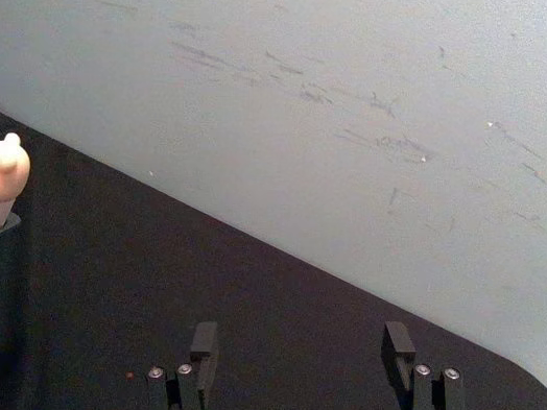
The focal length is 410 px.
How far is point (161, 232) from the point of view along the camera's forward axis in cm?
40.2

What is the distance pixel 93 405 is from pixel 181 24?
33.5 cm

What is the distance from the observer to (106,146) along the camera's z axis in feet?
1.567

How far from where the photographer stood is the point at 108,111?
0.461 meters

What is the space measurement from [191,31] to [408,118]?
0.224m

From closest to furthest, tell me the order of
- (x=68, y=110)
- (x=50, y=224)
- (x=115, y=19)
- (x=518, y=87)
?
1. (x=518, y=87)
2. (x=50, y=224)
3. (x=115, y=19)
4. (x=68, y=110)

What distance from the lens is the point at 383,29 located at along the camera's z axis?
0.350 metres

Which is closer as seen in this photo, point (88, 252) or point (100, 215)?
point (88, 252)

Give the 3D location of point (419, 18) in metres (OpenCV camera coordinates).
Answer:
(0.122, -0.156, 0.339)

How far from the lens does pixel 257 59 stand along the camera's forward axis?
15.42 inches

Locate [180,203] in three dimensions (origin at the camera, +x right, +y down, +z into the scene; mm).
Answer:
(-103, -1, 455)

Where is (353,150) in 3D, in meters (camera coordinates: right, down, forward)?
(0.077, -0.052, 0.395)

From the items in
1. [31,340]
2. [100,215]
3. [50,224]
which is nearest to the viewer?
[31,340]

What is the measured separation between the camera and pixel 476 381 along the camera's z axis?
372 millimetres

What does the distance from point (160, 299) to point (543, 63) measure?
0.361 meters

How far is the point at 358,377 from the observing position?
33.1 centimetres

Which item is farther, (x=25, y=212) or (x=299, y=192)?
(x=299, y=192)

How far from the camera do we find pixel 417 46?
1.138 feet

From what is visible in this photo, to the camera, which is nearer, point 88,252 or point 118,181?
point 88,252

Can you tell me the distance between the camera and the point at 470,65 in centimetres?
34.0

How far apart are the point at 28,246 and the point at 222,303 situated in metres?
0.161

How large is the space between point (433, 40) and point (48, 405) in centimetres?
38.0

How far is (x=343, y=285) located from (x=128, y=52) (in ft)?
1.084
